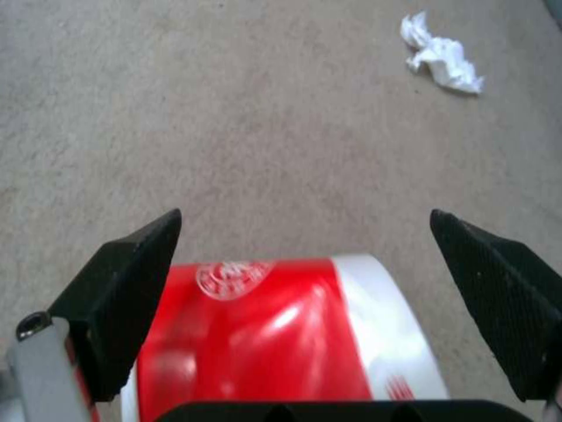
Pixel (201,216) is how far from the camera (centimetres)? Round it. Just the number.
21
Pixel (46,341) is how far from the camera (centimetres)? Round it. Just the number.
6
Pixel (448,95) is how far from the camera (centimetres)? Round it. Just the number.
35
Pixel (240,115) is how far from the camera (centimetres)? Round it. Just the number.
26
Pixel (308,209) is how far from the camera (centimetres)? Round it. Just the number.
23
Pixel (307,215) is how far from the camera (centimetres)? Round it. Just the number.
23
